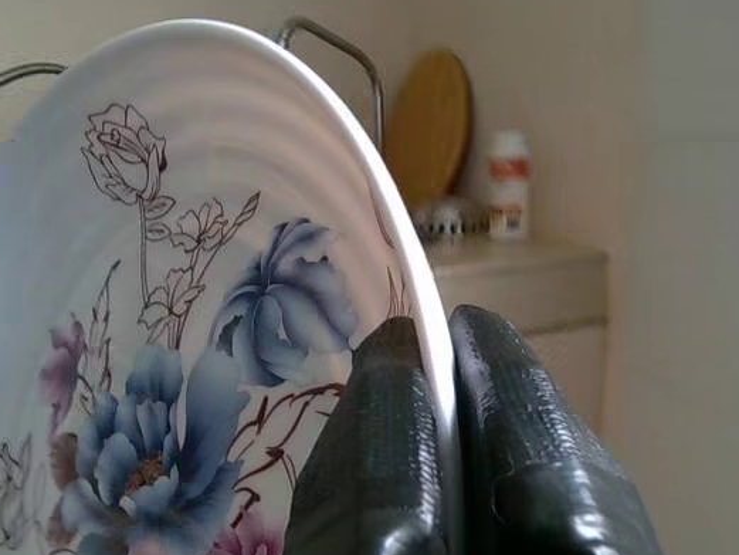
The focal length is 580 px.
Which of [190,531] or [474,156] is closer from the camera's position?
[190,531]

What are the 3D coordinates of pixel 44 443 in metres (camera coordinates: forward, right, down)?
(0.166, -0.093, 0.048)

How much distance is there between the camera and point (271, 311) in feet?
0.44

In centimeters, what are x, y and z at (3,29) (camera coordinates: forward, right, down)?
(88.0, -54.3, -36.8)

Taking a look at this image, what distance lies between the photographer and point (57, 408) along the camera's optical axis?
0.17 metres

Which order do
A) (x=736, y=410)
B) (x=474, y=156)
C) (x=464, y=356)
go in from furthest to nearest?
1. (x=474, y=156)
2. (x=736, y=410)
3. (x=464, y=356)

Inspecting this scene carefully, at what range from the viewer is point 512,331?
0.08 meters

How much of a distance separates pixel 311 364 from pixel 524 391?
0.07 metres

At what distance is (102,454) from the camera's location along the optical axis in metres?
0.16

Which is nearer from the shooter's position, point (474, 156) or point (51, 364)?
point (51, 364)

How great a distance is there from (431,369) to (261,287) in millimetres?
74

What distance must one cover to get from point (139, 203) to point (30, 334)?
0.180 ft

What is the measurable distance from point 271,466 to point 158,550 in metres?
0.04

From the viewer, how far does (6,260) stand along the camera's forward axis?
0.17 metres

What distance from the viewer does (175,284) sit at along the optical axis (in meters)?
0.16

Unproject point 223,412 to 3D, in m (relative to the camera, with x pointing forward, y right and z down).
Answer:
(0.137, -0.035, 0.032)

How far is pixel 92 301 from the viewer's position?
169mm

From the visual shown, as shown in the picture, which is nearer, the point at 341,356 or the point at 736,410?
the point at 341,356

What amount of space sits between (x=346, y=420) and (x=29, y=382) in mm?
147

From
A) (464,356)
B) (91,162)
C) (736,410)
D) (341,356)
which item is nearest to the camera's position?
(464,356)

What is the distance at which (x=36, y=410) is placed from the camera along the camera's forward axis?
170 millimetres

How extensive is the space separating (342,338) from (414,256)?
4.4cm

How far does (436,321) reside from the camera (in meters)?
0.08
